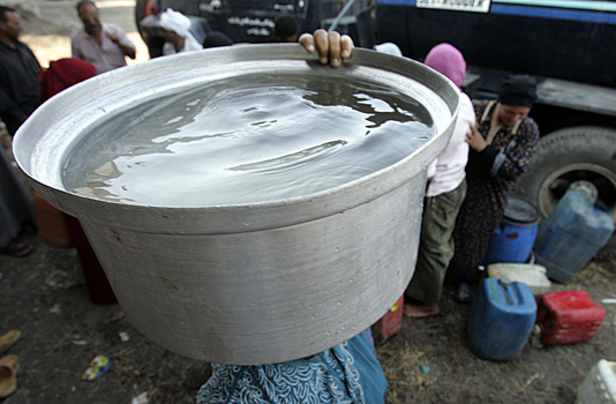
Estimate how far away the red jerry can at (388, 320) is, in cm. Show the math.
Edge pixels: (403, 295), (376, 346)
True span ≈ 44.1 cm
Apparent span = √((403 - 376)² + (346 - 295)²) = 58 px
Focal length ≈ 380 px
Depth = focal length · true span / apparent span = 380 · 44.1 / 58 = 288.9 cm
